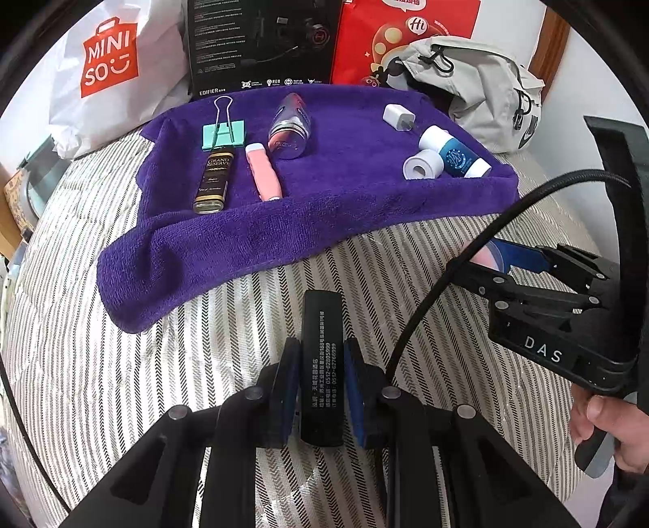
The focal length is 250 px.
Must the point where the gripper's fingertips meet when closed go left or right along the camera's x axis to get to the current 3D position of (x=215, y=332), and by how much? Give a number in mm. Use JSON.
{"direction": "left", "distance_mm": 57}

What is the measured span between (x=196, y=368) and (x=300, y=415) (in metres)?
0.06

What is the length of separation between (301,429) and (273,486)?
1.43 inches

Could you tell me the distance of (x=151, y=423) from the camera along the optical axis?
0.10m

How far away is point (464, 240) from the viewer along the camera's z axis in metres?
0.18

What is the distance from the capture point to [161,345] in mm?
119

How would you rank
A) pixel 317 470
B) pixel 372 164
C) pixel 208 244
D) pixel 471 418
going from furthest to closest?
pixel 372 164, pixel 208 244, pixel 317 470, pixel 471 418

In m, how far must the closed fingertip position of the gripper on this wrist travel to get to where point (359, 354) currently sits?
0.03

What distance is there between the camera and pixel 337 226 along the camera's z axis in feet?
0.48

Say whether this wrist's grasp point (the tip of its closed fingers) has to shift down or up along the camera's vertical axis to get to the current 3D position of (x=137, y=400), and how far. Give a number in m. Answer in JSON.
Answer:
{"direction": "down", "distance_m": 0.032}

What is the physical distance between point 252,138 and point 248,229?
146 mm

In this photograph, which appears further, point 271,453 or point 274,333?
point 274,333

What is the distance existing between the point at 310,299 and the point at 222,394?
0.07m

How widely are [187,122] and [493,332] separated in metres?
0.32

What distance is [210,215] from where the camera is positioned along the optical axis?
0.382 ft

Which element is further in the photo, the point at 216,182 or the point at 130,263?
the point at 216,182

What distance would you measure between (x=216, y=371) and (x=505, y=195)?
0.28 m

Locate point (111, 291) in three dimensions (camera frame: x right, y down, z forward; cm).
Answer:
(-10.7, 0.5, 9.4)

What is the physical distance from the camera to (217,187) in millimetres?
161

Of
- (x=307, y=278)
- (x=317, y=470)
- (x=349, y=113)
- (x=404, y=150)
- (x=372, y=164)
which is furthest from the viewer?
(x=349, y=113)

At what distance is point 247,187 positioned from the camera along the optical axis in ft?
0.57

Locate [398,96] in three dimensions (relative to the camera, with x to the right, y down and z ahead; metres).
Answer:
(0.109, -0.260, 0.266)

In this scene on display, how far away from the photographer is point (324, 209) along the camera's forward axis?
5.27 inches

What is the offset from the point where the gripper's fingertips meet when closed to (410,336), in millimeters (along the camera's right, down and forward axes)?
(52, -3, 5)

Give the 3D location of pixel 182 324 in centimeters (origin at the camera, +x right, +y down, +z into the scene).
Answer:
(-7.9, 2.5, 12.6)

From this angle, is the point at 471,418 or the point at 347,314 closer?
the point at 471,418

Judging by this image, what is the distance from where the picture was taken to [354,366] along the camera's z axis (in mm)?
95
